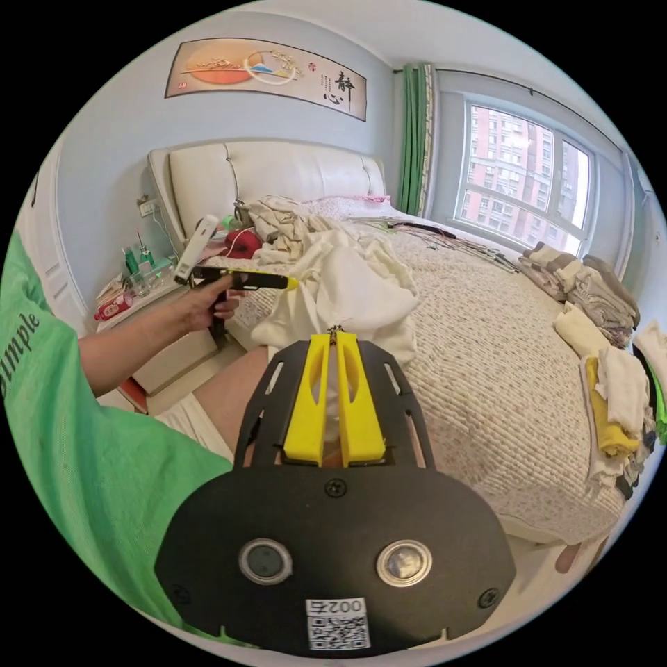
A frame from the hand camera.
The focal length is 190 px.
The surface at column 504, row 332 — depth in cm? Reply in plain English.
Roughly 39.7 centimeters.

Check if the surface at column 295, row 203 is closer to camera than the cream padded headboard @ column 270, row 176. (Y/N)
Y

Distance of the surface at column 420, row 330 from the lens in cm? Reply in plain English.
38.6 centimeters or so.

does the surface at column 476, row 198 exceed 100 centimeters in distance from the camera
(Y/N)
Y

Does the surface at column 490, row 276 appear deeper in the image than the surface at column 225, row 417? (Y/N)
Y

Straight-line distance, the surface at column 456, row 468 to the cream padded headboard @ column 270, row 176 in cm? Reply in plain English.
Straight line: 160.4 centimeters.

What's the depth of the surface at column 456, row 468 in this frame in cm? Reply in plain English.
That's 28.5 centimeters.

